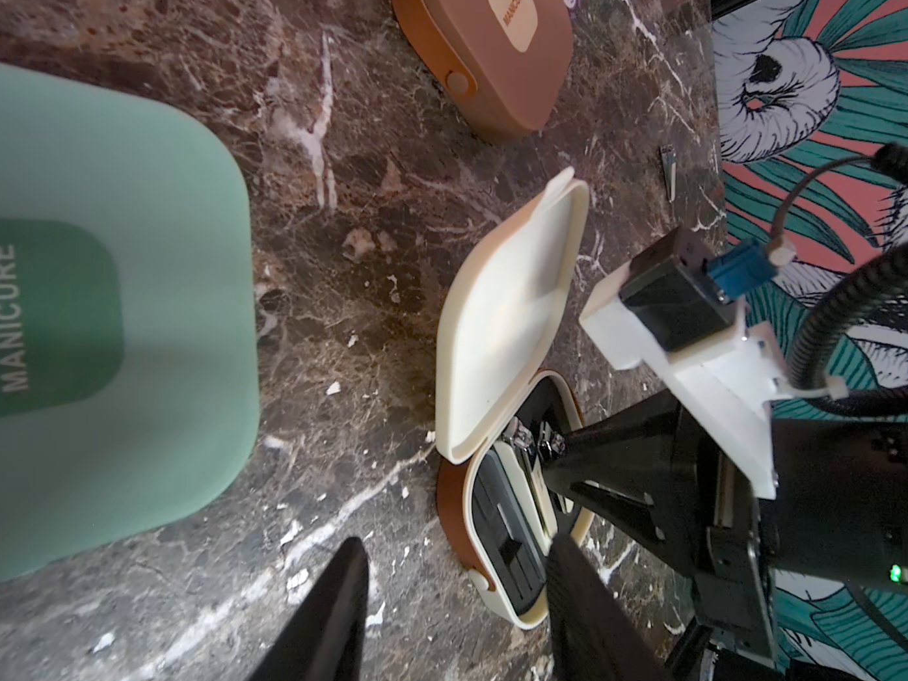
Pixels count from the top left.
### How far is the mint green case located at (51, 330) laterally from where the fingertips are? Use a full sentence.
The horizontal offset in the image from the tool tip to the mint green case is 93 mm to the left.

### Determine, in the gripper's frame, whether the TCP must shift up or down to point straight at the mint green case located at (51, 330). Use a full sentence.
In the end effector's frame, pointing straight at the mint green case located at (51, 330) requires the gripper to move up.

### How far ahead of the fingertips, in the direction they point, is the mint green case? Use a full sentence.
The approach depth from the fingertips to the mint green case is about 26 mm.

